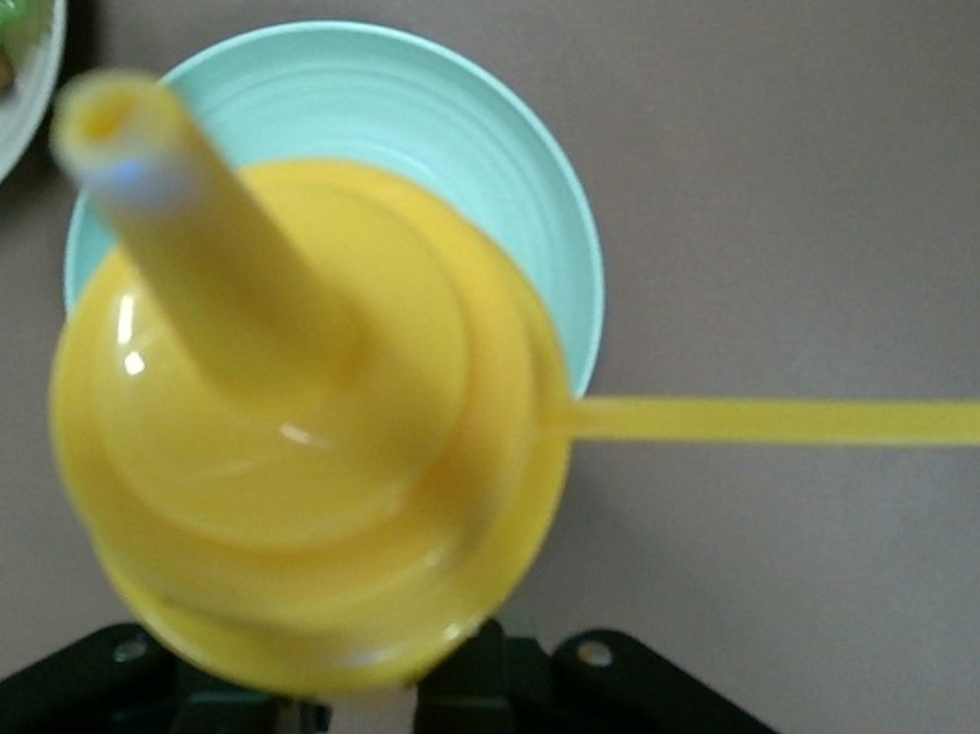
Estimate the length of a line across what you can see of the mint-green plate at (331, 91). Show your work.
Real size: about 15.5 cm
Edges: (237, 36), (603, 281)
Size in pixels = sqrt((603 - 237)^2 + (281 - 36)^2) = 440 px
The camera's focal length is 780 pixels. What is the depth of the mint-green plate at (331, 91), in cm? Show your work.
Distance from the camera = focal length * real size / size in pixels = 780 * 15.5 / 440 = 27.5 cm
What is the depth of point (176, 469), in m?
0.071
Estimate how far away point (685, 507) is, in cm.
32.4
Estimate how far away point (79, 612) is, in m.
0.339
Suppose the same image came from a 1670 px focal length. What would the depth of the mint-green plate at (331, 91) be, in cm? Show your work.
Distance from the camera = focal length * real size / size in pixels = 1670 * 15.5 / 440 = 58.8 cm
